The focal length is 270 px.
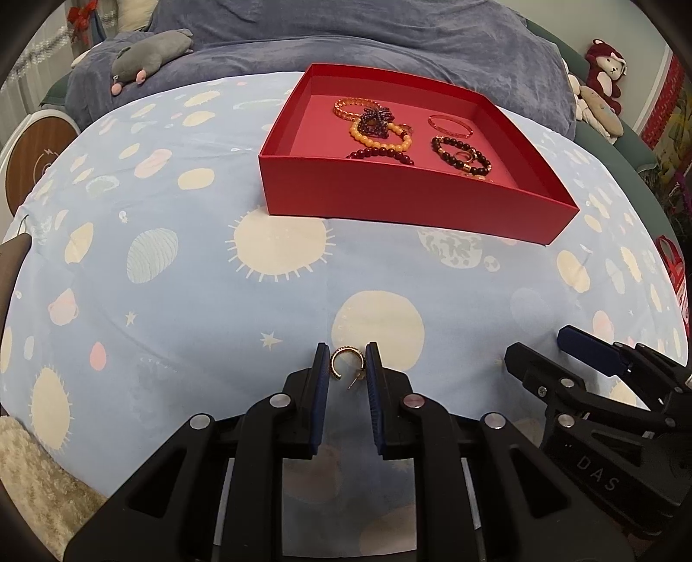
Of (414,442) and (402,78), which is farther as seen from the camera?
(402,78)

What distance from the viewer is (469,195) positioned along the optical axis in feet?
0.497

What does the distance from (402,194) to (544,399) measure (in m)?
0.139

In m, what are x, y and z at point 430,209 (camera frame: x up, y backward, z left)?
(0.048, -0.166, -0.056)

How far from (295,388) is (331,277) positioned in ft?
0.260

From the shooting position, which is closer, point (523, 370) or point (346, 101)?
point (523, 370)

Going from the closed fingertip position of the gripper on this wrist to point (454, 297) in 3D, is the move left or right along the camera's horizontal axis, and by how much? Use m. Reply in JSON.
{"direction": "right", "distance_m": 0.067}

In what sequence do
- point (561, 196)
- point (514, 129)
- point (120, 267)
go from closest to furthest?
point (120, 267) < point (561, 196) < point (514, 129)

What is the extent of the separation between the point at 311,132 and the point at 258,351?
21.4 centimetres

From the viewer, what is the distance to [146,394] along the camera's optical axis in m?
0.104

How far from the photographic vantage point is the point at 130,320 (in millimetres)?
123

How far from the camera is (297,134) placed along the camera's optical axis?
0.231 m

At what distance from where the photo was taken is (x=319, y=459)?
0.102 m

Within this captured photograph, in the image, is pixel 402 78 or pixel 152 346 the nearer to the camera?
pixel 152 346

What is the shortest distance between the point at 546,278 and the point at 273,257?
20.7 cm

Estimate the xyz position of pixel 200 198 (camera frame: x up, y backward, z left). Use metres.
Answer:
(0.064, -0.178, 0.114)

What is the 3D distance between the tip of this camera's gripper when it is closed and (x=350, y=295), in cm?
3.2

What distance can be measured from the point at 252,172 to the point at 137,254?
11.3 centimetres

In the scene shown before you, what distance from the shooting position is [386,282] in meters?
0.155

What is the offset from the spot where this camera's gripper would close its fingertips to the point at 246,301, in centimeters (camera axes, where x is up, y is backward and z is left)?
(2.4, -1.0, 5.5)

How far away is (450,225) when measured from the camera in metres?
0.179

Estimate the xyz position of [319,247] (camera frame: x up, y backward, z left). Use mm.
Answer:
(20, -164, 17)

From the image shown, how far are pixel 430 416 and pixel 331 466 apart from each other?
0.209 ft

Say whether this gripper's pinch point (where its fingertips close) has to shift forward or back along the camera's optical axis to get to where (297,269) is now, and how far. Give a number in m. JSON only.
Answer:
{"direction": "forward", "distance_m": 0.024}

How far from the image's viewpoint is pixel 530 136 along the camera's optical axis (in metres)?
0.340

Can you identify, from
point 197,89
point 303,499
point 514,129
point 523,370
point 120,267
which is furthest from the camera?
point 197,89

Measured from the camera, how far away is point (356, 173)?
0.470 feet
